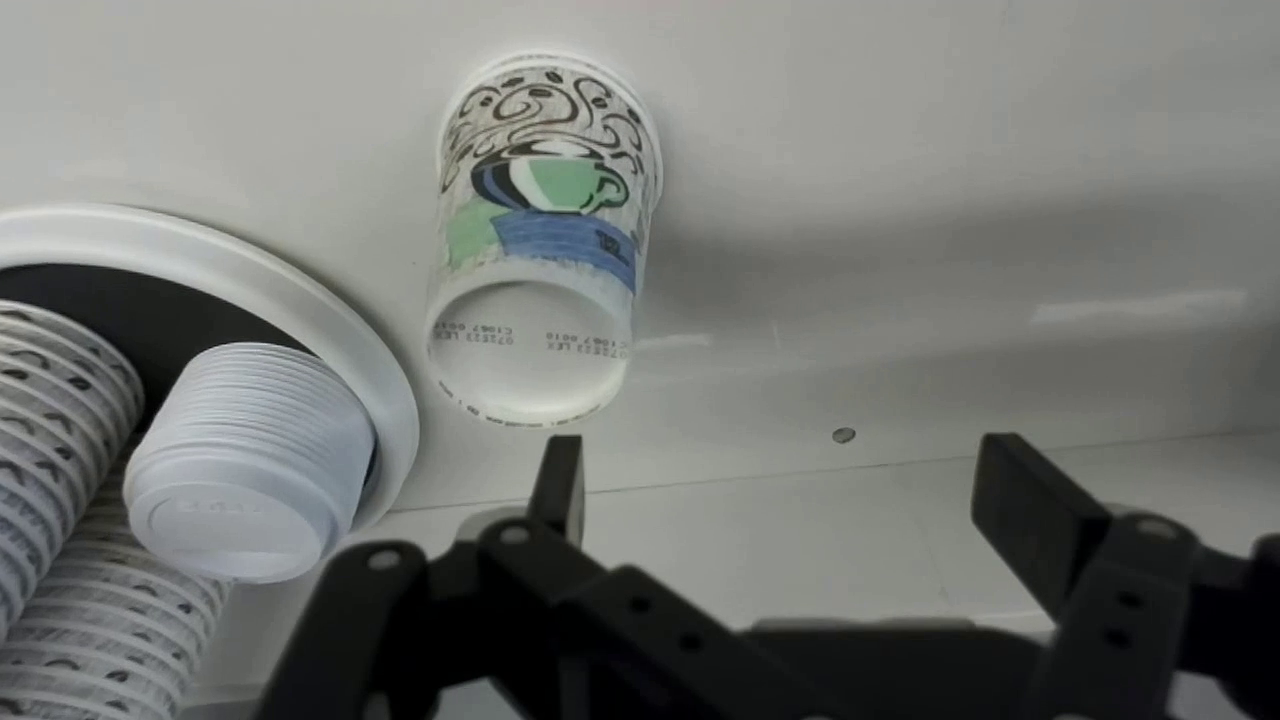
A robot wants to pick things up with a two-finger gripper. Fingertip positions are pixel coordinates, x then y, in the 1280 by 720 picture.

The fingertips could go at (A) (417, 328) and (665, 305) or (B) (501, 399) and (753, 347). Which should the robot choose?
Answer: A

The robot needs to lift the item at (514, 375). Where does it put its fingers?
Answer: [[401, 300], [670, 300]]

